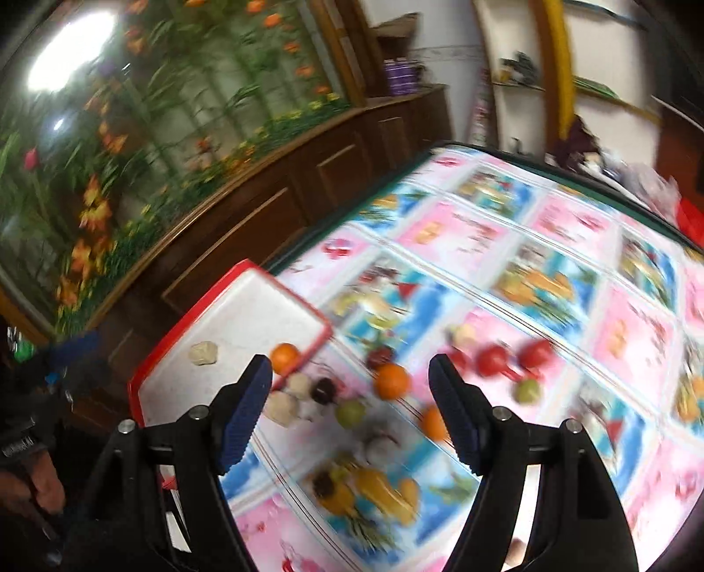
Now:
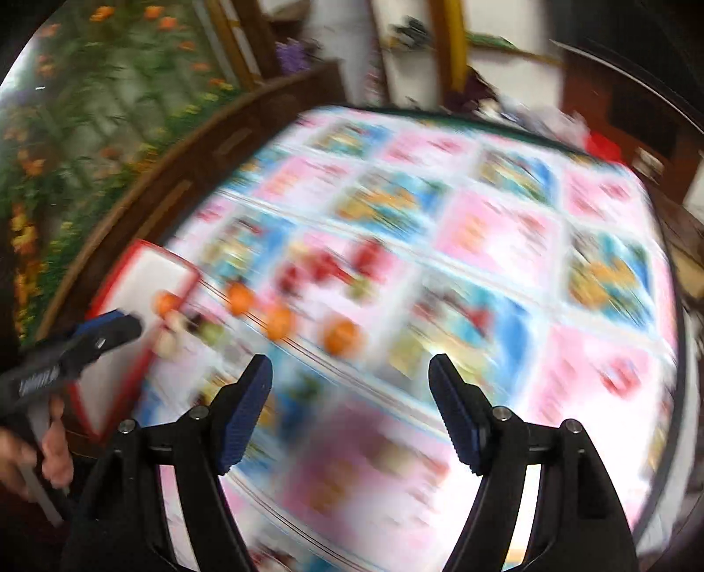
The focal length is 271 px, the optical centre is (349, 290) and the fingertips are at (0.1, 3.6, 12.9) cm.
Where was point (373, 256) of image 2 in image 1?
[539, 353]
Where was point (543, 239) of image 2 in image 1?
[666, 349]
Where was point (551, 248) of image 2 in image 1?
[670, 359]
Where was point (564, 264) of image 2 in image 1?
[676, 376]
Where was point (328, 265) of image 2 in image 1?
[493, 354]
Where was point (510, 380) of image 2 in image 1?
[619, 488]
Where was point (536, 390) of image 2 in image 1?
[633, 496]
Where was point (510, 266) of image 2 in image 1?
[642, 378]
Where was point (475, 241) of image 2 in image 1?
[620, 347]
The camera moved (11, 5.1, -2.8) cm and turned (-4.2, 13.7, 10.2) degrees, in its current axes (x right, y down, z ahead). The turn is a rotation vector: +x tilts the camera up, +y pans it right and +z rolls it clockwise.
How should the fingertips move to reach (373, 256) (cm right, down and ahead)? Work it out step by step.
In image 1: (539, 353)
Lens distortion: too large to triangulate
Depth ≈ 28.4 cm
Right of the camera = (x - centre x) × depth / focal length = (373 - 349) × 28.4 / 271 = 2.5 cm
Down from the camera = (y - centre y) × depth / focal length = (256 - 290) × 28.4 / 271 = -3.6 cm
From the fingertips = (right, down, depth) - fingertips = (2.5, -3.6, 28.4) - (0.1, 3.6, 12.9) = (2.4, -7.2, 15.5) cm
Between the fingers? no
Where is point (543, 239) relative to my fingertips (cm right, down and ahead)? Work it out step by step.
In image 1: (666, 349)
Lens distortion: too large to triangulate
Depth ≈ 24.8 cm
Right of the camera ≈ 22.3 cm
Down from the camera ≈ -5.8 cm
From the fingertips = (right, down, depth) - fingertips = (22.3, -5.8, 24.8) - (0.1, 3.6, 12.9) = (22.2, -9.4, 11.9) cm
Between the fingers? no
